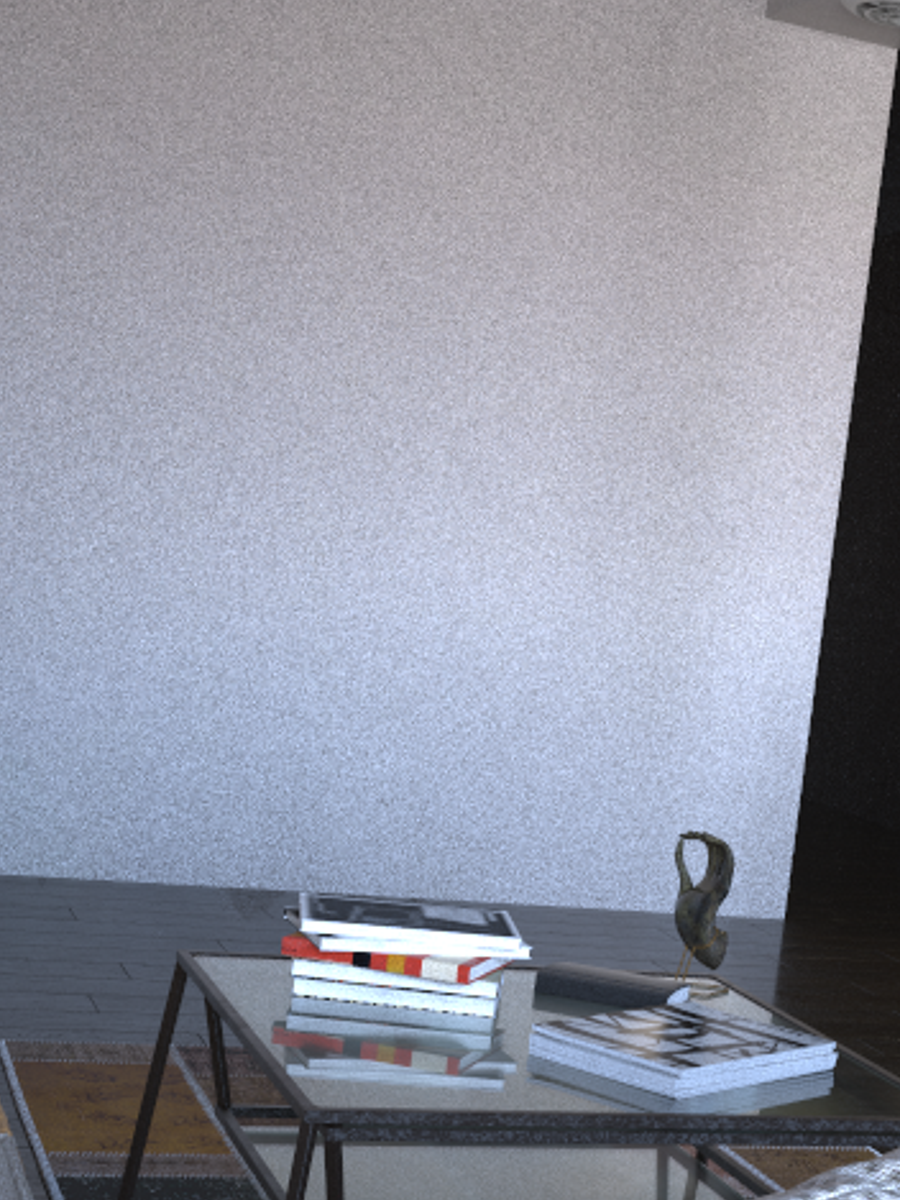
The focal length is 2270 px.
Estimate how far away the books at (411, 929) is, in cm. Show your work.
Edges: (295, 919), (522, 938)
Real size: about 28.4 cm
Size in pixels = sqrt((522 - 295)^2 + (938 - 919)^2) = 228 px
Depth = focal length * real size / size in pixels = 2270 * 28.4 / 228 = 282.8 cm
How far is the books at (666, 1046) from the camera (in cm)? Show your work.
Edges: (540, 1062), (827, 1039)
Real size: about 33.8 cm
Size in pixels = sqrt((827 - 540)^2 + (1062 - 1039)^2) = 288 px
Depth = focal length * real size / size in pixels = 2270 * 33.8 / 288 = 266.4 cm
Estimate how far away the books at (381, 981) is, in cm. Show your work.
Edges: (293, 975), (496, 982)
Real size: about 25.5 cm
Size in pixels = sqrt((496 - 293)^2 + (982 - 975)^2) = 203 px
Depth = focal length * real size / size in pixels = 2270 * 25.5 / 203 = 285.1 cm
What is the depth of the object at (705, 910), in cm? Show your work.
Edges: (710, 834), (708, 973)
Real size: about 18.9 cm
Size in pixels = sqrt((710 - 708)^2 + (973 - 834)^2) = 139 px
Depth = focal length * real size / size in pixels = 2270 * 18.9 / 139 = 308.7 cm
